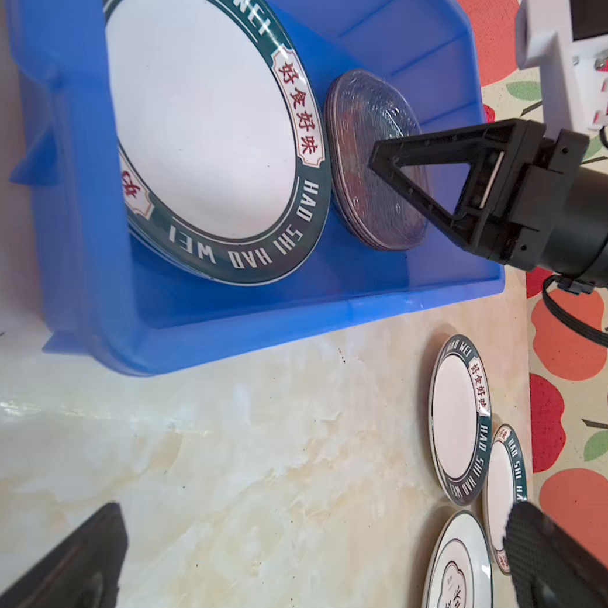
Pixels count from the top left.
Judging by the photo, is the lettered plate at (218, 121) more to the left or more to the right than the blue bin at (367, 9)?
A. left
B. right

A. left

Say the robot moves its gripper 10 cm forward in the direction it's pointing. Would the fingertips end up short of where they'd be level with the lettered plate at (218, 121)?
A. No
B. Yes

B. Yes

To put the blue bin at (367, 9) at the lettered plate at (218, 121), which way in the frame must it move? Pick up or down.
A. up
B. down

B. down

